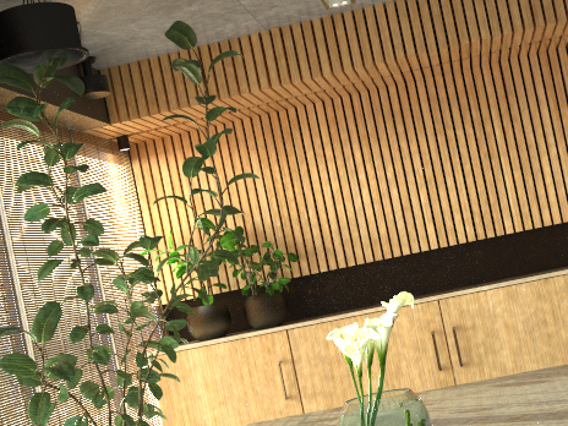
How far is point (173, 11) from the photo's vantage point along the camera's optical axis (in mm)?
7259

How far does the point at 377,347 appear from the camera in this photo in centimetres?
334

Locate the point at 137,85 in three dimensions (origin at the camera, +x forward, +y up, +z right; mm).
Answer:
(8418, 973, -1113)

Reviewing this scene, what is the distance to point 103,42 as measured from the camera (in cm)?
769

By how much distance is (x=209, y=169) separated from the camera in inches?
269

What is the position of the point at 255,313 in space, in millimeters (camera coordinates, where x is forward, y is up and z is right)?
(8872, -828, -234)

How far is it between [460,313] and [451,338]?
0.68 ft

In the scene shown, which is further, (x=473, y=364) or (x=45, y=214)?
(x=473, y=364)

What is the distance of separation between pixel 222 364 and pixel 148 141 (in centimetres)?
212

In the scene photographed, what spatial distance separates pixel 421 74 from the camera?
8.99 metres

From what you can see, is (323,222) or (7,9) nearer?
(7,9)

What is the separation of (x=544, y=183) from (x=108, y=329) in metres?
4.17

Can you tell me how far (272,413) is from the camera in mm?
8679

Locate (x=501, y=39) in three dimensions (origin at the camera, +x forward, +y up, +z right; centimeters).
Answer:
(839, 134, 168)

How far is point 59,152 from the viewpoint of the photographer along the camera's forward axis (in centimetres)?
632

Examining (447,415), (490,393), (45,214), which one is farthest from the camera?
(45,214)

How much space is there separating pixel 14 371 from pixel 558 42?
515cm

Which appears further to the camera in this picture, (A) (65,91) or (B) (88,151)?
(B) (88,151)

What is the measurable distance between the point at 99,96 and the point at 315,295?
8.68 feet

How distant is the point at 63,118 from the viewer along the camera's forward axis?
786 cm

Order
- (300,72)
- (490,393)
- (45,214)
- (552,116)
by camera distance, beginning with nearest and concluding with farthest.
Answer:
(490,393) < (45,214) < (300,72) < (552,116)

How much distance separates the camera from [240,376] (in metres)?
8.74

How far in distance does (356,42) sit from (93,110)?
2.01 m
